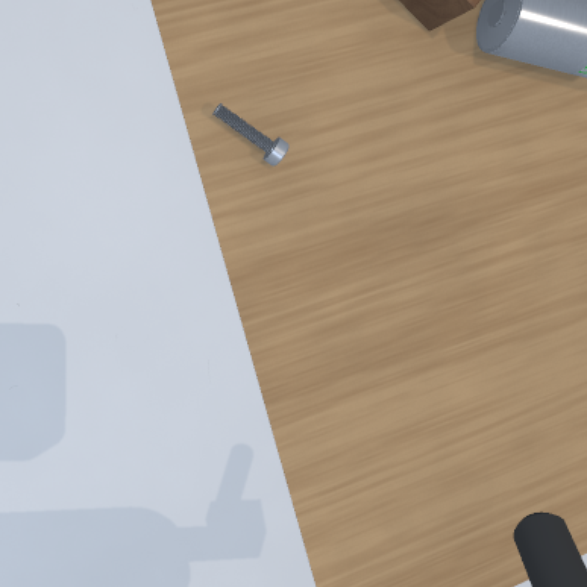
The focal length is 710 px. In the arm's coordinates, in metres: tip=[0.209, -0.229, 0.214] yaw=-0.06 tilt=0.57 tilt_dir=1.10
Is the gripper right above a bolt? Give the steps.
Bolt: pixel (254, 135)
Going straight down, the gripper lands at: (133, 352)
Gap right in the image ≈ 0.051 m
Gap up in the image ≈ 0.088 m
Image right, in the arm's axes = (cos(yaw), sin(yaw)) = (cos(-0.06), sin(-0.06)) = (0.998, -0.060)
Image up, in the arm's axes = (-sin(yaw), cos(yaw)) = (0.060, 0.998)
Move = gap right · image right + gap up · image up = 0.051 · (0.998, -0.060) + 0.088 · (0.060, 0.998) = (0.056, 0.085) m
Goal = tip + move = (0.209, -0.229) + (0.056, 0.085) = (0.265, -0.144) m
Length of the move = √(0.056² + 0.085²) = 0.102 m
Lined up (within 0.02 m)? 0.102 ≥ 0.02, so no
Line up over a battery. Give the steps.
Battery: pixel (558, 29)
Going straight down, the gripper lands at: (133, 352)
Gap right in the image ≈ 0.177 m
Gap up in the image ≈ 0.131 m
Image right, in the arm's axes = (cos(yaw), sin(yaw)) = (cos(-0.06), sin(-0.06)) = (0.998, -0.060)
Image up, in the arm's axes = (-sin(yaw), cos(yaw)) = (0.060, 0.998)
Move = gap right · image right + gap up · image up = 0.177 · (0.998, -0.060) + 0.131 · (0.060, 0.998) = (0.185, 0.120) m
Goal = tip + move = (0.209, -0.229) + (0.185, 0.120) = (0.394, -0.109) m
Length of the move = √(0.185² + 0.120²) = 0.221 m
Already lined up (within 0.02 m)? 0.221 ≥ 0.02, so no
